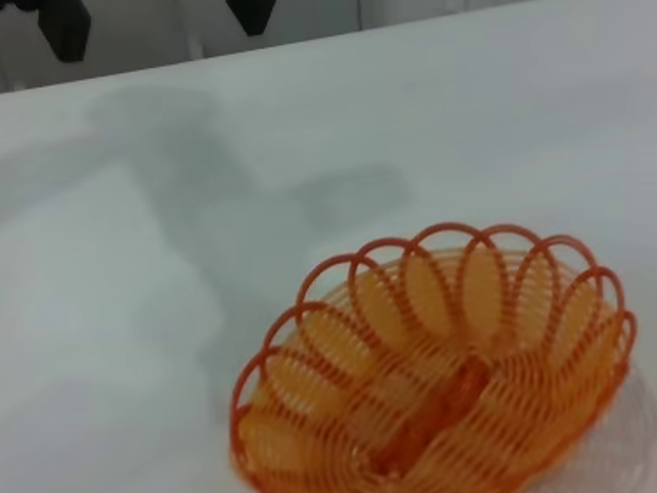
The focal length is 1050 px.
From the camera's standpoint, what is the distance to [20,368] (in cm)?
50.8

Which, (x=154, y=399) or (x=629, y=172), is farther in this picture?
(x=629, y=172)

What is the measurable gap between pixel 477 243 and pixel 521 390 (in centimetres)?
7.4

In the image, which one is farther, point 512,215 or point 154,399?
point 512,215

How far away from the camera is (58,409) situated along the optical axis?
0.48 metres

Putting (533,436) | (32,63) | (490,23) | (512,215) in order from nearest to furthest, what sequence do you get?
(533,436)
(512,215)
(490,23)
(32,63)

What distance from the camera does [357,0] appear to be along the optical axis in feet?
6.77

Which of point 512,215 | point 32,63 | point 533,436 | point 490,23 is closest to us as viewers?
point 533,436

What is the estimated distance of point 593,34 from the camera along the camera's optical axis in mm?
789

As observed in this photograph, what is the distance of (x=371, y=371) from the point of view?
48.0cm

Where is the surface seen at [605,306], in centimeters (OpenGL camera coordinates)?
(12.0, -2.6, -46.1)

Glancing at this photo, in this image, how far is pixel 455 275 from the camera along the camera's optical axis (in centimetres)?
49.6

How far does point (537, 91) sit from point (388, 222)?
185 millimetres

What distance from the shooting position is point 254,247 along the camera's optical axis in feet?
1.91

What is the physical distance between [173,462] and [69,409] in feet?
0.21

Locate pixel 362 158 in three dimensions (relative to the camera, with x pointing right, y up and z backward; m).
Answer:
(0.021, 0.054, -0.657)

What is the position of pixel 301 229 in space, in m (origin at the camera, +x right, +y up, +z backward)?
(-0.015, 0.009, -0.596)

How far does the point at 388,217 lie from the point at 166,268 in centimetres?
12.9

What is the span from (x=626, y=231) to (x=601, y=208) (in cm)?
2.4

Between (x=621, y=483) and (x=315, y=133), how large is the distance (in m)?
0.33

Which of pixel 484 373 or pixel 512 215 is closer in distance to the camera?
pixel 484 373

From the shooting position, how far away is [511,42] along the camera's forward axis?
30.84 inches

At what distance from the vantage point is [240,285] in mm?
555
